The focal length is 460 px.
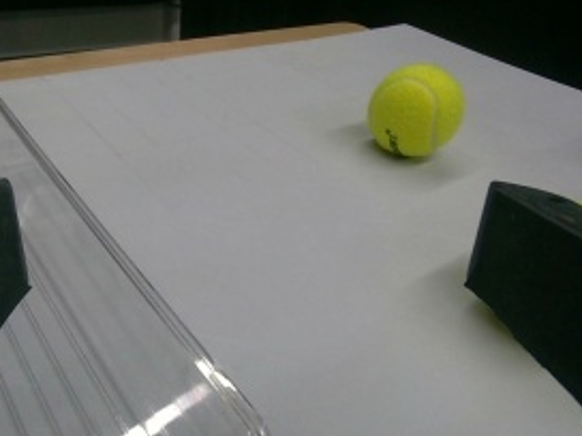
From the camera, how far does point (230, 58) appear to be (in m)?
0.49

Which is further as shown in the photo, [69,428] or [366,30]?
[366,30]

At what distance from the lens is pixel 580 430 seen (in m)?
0.20

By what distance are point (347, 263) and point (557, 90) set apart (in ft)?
1.49

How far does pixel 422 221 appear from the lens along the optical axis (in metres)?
0.30

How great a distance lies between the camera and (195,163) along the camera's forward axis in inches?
12.22

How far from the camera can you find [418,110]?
0.33 meters

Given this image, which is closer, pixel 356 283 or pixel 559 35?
pixel 356 283

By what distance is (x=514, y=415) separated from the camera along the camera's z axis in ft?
0.66

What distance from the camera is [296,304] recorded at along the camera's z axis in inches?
8.88

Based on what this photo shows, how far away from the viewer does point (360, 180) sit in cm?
33.2

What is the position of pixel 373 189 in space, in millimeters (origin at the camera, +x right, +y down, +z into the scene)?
(54, -19, 326)

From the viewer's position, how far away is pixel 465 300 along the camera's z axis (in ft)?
0.83

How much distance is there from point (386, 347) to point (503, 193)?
0.14m

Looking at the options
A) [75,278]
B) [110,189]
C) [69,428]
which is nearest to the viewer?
[69,428]

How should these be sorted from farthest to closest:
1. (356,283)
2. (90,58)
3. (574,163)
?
(90,58), (574,163), (356,283)

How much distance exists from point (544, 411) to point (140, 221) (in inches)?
8.25

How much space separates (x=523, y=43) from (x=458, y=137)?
414 millimetres

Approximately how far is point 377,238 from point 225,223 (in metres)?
0.09

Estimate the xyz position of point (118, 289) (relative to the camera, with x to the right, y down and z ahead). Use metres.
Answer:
(-0.081, 0.034, 0.209)

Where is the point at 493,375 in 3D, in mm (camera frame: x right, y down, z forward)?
(88, 69, 216)

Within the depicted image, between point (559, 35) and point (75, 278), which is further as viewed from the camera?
point (559, 35)

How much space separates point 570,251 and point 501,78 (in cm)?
57.4
